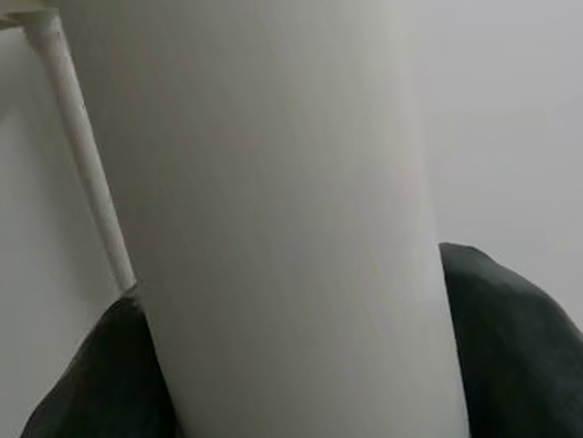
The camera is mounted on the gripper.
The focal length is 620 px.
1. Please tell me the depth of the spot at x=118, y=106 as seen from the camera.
~6.0 cm
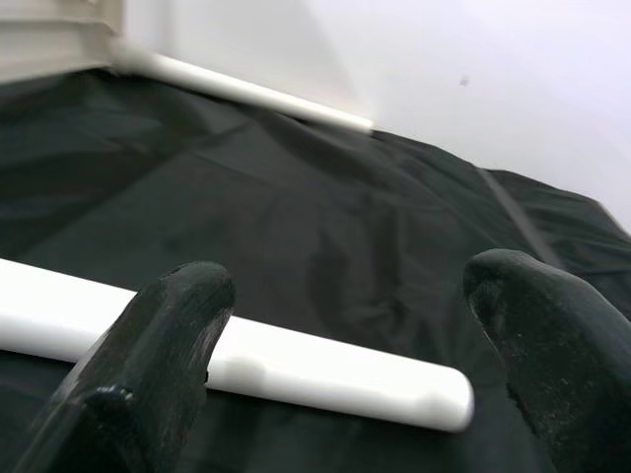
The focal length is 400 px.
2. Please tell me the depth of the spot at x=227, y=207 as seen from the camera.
~28.3 cm
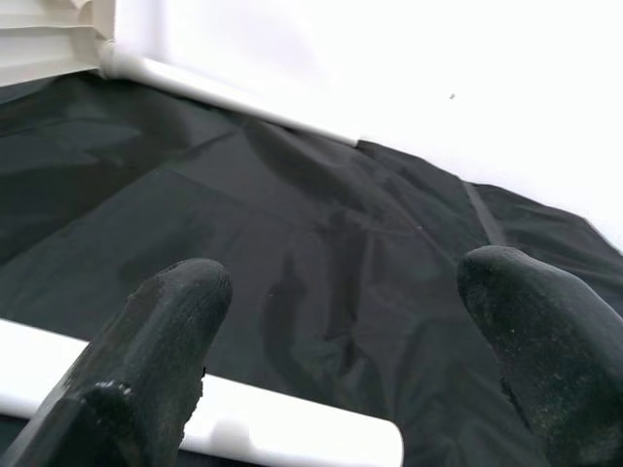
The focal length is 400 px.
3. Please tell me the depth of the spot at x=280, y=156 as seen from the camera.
~43.3 cm
